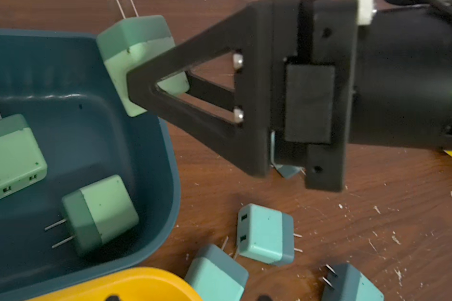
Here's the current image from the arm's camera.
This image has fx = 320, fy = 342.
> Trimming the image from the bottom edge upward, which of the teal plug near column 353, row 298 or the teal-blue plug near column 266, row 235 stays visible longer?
The teal-blue plug.
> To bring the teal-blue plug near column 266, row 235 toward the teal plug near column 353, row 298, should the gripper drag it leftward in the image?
No.
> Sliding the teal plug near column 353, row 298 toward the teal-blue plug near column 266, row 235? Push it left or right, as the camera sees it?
Left.
